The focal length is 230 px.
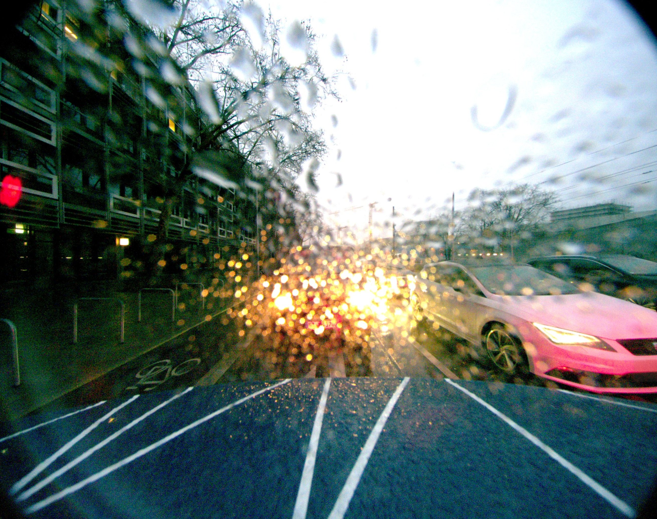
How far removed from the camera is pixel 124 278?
16391 mm

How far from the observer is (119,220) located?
14406 millimetres

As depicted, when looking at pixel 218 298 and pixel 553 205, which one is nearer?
pixel 218 298

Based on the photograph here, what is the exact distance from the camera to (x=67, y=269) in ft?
52.2

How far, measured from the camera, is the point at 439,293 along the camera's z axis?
4572 millimetres

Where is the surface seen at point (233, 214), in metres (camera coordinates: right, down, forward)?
(-13.94, -6.94, 33.45)

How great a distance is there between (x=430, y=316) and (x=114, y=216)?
1819 centimetres

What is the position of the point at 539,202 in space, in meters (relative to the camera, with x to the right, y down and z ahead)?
(55.82, -15.79, 61.29)

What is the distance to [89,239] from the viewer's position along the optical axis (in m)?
18.1

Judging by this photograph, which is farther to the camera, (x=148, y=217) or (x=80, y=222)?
(x=148, y=217)

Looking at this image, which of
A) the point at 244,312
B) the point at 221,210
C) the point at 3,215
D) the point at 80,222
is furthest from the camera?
the point at 221,210

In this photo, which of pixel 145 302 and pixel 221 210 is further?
pixel 221 210

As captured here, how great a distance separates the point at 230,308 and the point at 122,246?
13.5 m

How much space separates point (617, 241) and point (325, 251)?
49394mm

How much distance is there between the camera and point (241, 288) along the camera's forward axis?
13829mm

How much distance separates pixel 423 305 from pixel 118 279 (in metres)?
19.9

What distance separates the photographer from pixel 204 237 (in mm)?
26034

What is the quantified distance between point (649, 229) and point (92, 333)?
52452 millimetres

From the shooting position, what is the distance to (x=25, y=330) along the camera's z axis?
18.2 feet

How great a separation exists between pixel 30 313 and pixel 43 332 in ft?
10.1

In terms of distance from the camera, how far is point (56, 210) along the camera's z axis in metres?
11.0

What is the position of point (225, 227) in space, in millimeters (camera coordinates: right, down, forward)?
(-15083, -4969, 33441)

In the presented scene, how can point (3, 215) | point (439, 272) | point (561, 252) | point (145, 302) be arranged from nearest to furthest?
point (439, 272), point (145, 302), point (3, 215), point (561, 252)
